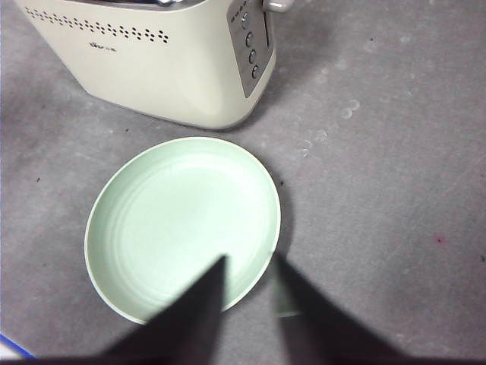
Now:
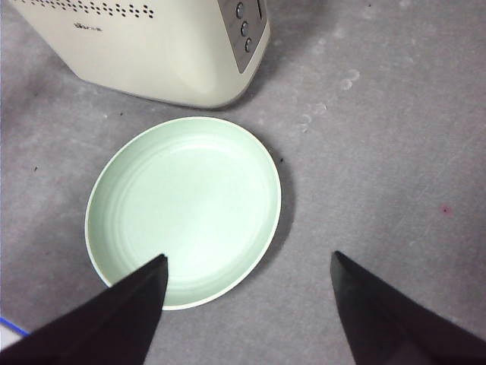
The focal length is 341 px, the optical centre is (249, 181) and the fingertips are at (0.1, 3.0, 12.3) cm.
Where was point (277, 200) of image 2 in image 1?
[276, 222]
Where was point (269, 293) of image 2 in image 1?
[264, 316]
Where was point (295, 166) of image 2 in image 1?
[295, 190]
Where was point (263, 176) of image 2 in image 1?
[263, 197]
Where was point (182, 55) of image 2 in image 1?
[192, 78]
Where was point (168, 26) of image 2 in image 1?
[180, 51]
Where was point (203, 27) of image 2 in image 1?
[213, 54]
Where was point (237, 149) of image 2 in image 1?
[239, 170]
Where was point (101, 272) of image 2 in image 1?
[98, 286]
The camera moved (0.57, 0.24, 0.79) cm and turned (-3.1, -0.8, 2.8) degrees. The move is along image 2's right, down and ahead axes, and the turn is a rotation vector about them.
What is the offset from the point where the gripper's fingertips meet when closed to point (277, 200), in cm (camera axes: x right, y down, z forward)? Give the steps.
In image 1: (276, 222)
Lens distortion: small
Without the rotation = (276, 222) rotated by (3.1, 0.8, -2.8) degrees = (282, 202)
Shift in x = 282 - 277 = 5 px, too small to triangulate
Estimated depth ≈ 31.7 cm
Right of the camera = (x - centre x) · depth / focal length = (277 - 249) · 31.7 / 341 = 2.6 cm
Down from the camera = (y - centre y) · depth / focal length = (200 - 181) · 31.7 / 341 = 1.8 cm
From the fingertips = (right, down, depth) - fingertips = (2.6, 1.8, 31.7) - (0.1, 3.0, 12.3) = (2.5, -1.2, 19.4) cm
Would closing now pinch that exact spot? no
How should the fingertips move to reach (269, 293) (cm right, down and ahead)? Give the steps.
In image 1: (264, 316)
Lens distortion: small
Without the rotation = (264, 316) rotated by (3.1, 0.8, -2.8) degrees = (274, 294)
Shift in x = 274 - 269 = 5 px, too small to triangulate
Estimated depth ≈ 30.9 cm
Right of the camera = (x - centre x) · depth / focal length = (269 - 249) · 30.9 / 341 = 1.8 cm
Down from the camera = (y - centre y) · depth / focal length = (293 - 181) · 30.9 / 341 = 10.1 cm
From the fingertips = (right, down, depth) - fingertips = (1.8, 10.1, 30.9) - (0.1, 3.0, 12.3) = (1.7, 7.1, 18.6) cm
Would closing now pinch that exact spot? no
